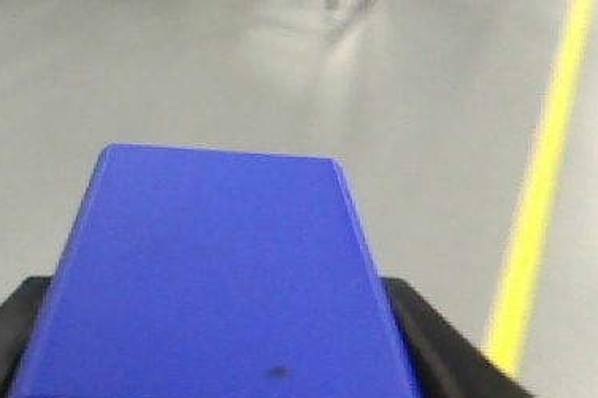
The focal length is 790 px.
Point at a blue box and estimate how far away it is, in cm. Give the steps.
Location: (213, 390)
Opposite edges: (29, 344), (403, 344)
Size in the image = 403 - 29 = 374 px
Physical size ≈ 4.5 cm
Distance from the camera = focal length · physical size / size in the image = 790 · 4.5 / 374 = 9.5 cm
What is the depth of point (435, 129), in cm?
218.2
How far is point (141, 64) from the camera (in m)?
2.375
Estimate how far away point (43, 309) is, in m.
0.099
